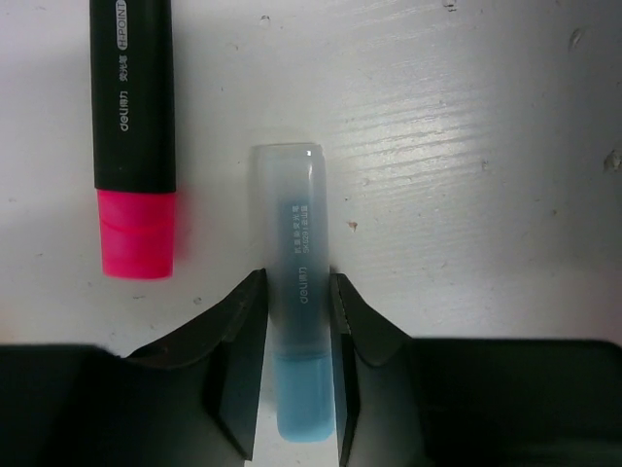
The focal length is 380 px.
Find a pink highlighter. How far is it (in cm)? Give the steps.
Pixel: (130, 29)
Endpoints: (93, 140), (174, 138)
Apparent size = sqrt((174 - 93)**2 + (140 - 138)**2) = 81 px
Actual size ~ 2.6 cm
Distance from the camera = focal length * actual size / apparent size = 380 * 2.6 / 81 = 12.2 cm
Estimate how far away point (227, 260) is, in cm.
14.8
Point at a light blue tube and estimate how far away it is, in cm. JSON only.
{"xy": [293, 169], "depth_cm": 13.2}
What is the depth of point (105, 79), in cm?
11.8
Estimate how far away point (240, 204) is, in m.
0.142
